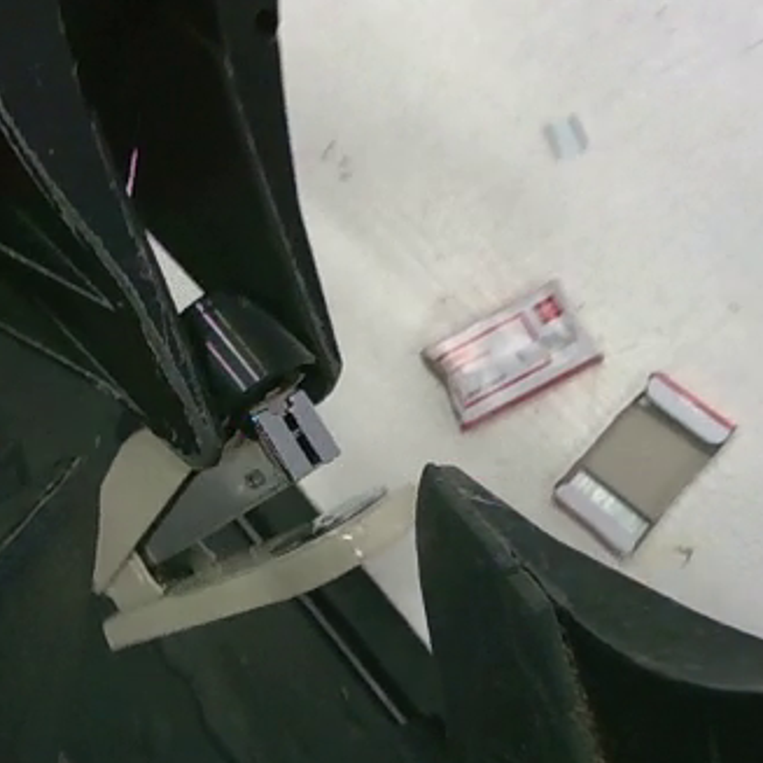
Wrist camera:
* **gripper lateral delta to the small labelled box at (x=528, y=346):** 11 centimeters right.
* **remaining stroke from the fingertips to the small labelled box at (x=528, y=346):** 18 centimeters.
